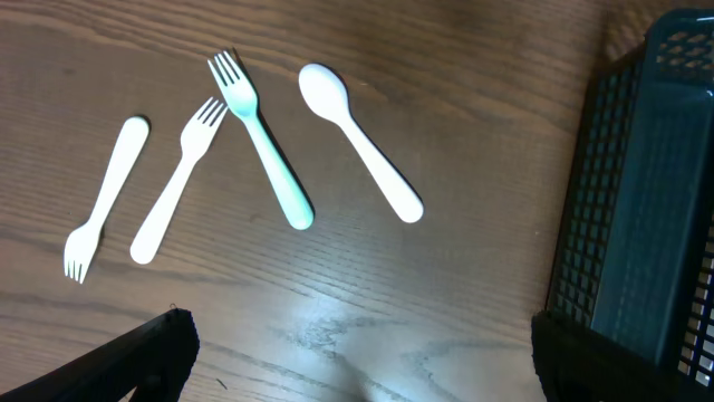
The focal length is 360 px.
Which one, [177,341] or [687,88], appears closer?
[177,341]

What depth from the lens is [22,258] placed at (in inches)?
12.97

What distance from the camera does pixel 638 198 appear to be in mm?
298

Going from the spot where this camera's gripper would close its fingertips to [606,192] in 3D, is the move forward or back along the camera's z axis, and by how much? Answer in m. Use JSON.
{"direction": "forward", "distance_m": 0.149}

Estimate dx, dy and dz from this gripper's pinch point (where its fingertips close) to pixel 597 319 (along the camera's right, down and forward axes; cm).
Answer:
(15.3, 4.2, 13.4)

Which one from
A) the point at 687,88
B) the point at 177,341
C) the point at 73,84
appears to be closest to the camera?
the point at 177,341

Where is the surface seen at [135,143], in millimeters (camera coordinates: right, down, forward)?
(-196, -51, 314)

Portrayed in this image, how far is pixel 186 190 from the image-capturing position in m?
0.32

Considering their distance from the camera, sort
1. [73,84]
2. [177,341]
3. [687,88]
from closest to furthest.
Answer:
[177,341] → [687,88] → [73,84]

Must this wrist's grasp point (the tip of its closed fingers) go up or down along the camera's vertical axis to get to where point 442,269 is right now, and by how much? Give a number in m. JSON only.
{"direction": "down", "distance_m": 0.025}

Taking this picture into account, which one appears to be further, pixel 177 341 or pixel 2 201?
pixel 2 201

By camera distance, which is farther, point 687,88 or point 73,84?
point 73,84

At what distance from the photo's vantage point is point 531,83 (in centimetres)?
30.1

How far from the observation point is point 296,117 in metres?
0.31

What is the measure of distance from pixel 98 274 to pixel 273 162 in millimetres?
193

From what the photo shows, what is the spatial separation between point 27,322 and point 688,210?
591mm

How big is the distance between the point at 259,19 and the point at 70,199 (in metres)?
0.23

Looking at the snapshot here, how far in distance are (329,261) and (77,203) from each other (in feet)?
0.77

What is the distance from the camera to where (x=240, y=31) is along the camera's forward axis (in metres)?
0.31

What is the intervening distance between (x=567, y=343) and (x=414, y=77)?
263 mm

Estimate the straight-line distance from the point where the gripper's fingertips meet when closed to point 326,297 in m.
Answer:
0.23

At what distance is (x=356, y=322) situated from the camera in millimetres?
320

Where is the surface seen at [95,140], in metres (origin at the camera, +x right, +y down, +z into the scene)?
(-0.235, -0.054, 0.319)

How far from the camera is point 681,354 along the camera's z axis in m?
0.29

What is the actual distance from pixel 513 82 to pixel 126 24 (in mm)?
336

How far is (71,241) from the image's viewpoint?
12.72 inches

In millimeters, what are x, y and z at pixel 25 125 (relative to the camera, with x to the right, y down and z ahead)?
(-300, -68, 321)
